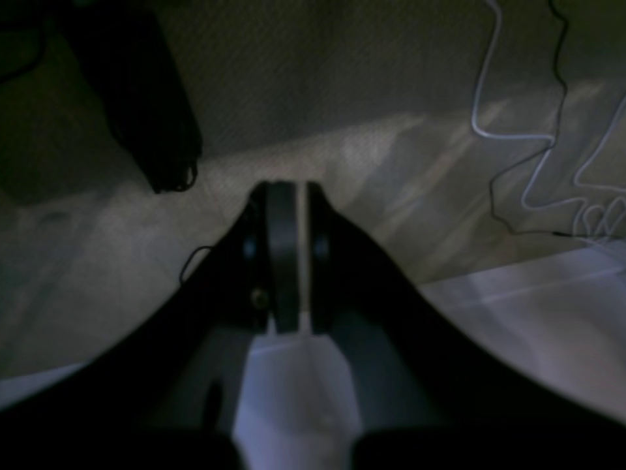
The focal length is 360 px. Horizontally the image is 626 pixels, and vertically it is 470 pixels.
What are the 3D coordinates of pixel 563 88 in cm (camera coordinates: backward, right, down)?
(-72.6, 49.8, -29.1)

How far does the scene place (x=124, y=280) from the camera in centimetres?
86.0

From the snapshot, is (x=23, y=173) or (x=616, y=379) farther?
(x=616, y=379)

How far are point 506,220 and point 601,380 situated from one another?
0.51 meters

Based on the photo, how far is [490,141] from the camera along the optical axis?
0.79 metres

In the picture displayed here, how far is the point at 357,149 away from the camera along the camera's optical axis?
0.73 metres

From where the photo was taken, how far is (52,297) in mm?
845

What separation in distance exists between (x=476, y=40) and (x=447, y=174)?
29.8 cm

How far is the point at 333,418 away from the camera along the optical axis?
980 mm

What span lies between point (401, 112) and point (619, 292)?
3.240 feet

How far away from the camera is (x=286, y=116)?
642mm

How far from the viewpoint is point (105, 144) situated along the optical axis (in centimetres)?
60.1

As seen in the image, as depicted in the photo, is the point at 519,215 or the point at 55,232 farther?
the point at 519,215

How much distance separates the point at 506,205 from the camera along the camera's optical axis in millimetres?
973

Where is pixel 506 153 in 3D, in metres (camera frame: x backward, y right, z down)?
(-0.829, 0.439, -0.186)

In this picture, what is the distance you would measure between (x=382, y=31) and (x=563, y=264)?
1.04 meters

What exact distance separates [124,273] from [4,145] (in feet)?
1.23

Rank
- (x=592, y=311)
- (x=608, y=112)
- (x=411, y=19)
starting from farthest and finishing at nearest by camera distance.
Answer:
(x=592, y=311) → (x=608, y=112) → (x=411, y=19)

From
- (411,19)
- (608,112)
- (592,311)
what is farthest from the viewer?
(592,311)

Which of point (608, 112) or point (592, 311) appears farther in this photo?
point (592, 311)

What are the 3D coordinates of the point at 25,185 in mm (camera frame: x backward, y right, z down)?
(-621, -518, -89)

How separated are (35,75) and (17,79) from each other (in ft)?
0.09

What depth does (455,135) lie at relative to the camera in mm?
763
